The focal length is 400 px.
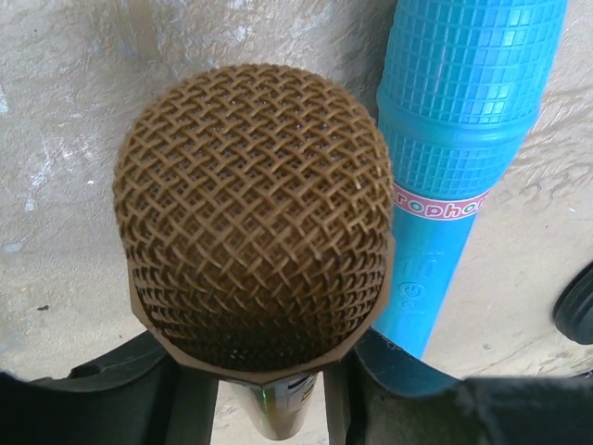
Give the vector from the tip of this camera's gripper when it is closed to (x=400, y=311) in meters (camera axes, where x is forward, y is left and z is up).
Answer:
(0.023, -0.053, -0.013)

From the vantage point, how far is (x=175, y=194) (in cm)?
6.0

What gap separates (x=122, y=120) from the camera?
117 mm

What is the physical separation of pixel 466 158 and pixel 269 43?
0.212 ft

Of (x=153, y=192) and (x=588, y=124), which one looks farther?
(x=588, y=124)

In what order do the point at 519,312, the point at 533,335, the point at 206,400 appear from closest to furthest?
the point at 206,400, the point at 519,312, the point at 533,335

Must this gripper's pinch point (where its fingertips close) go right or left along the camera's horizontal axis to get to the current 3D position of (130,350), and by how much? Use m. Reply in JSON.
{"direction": "left", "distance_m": 0.027}

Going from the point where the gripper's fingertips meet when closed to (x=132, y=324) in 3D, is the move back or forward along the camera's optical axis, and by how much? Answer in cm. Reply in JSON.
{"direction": "forward", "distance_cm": 2.3}

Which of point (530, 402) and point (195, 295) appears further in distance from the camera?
point (195, 295)

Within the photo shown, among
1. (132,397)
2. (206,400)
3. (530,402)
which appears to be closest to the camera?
(530,402)

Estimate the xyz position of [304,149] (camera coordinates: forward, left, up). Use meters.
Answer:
(0.062, -0.001, 0.011)

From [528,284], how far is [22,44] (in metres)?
0.28

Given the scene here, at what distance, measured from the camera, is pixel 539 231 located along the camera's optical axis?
8.68 inches

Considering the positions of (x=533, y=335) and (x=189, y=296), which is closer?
(x=189, y=296)

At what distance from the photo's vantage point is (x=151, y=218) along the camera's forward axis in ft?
0.20

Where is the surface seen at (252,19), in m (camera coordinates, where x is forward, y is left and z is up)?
(0.110, 0.012, 0.056)

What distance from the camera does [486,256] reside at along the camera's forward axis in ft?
0.72

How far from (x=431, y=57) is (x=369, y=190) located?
52mm

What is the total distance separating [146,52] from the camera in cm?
10.7

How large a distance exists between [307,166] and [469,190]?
76 mm

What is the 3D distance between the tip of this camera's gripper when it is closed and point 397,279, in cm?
5.0

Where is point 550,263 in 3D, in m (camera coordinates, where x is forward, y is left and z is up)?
(0.248, -0.159, -0.026)

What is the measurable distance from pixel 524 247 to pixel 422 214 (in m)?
0.13

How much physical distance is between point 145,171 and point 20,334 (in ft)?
0.45

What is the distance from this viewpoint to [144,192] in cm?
6.2

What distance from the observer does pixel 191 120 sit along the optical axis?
0.213 ft

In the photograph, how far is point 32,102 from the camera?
0.11 meters
